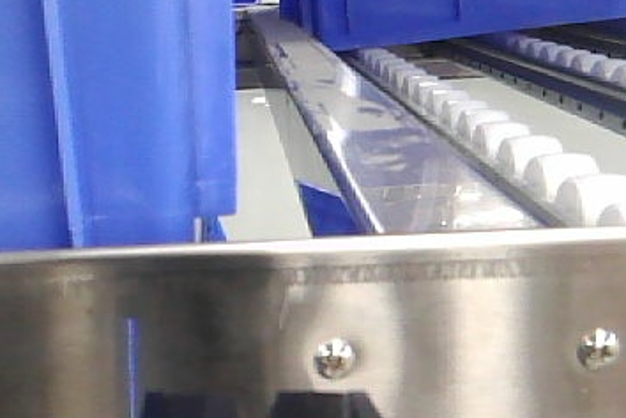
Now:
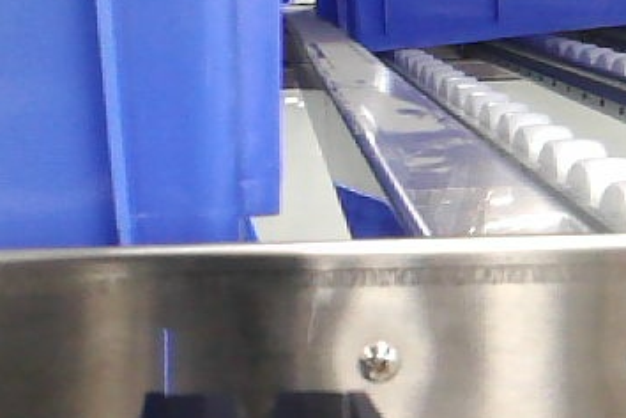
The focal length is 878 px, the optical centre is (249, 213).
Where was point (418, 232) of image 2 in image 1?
[371, 230]
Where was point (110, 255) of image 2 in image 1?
[68, 258]
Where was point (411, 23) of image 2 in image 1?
[373, 23]
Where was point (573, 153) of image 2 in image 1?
[530, 149]
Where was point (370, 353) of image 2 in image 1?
[326, 350]
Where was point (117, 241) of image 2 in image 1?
[70, 244]
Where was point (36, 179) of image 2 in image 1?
out of view
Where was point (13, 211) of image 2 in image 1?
out of view
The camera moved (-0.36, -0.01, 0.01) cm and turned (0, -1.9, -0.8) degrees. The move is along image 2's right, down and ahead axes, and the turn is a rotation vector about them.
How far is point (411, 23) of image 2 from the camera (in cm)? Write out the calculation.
Match in image 1: (373, 23)
Lens distortion: small
Corrected for the turn = (373, 23) rotated by (0, 1.9, 0.8) degrees = (406, 24)
Shift in x = 406 - 411 = -5 px, too small to triangulate
Depth ≈ 78.2 cm
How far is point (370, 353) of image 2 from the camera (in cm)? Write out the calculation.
Match in image 1: (326, 350)
Lens distortion: small
Corrected for the turn = (326, 350) rotated by (0, 1.9, 0.8) degrees = (354, 352)
Shift in x = 354 - 370 = -16 px
Pixels from centre = 354 - 249 = 105 px
Depth = (focal length * move right - pixels from centre * move ahead) / shift = (878 * (-0.36) - 105 * 0.01) / (-16) = (-316.08 - 1.05) / (-16) = -317.13 / (-16) = 19.8 cm
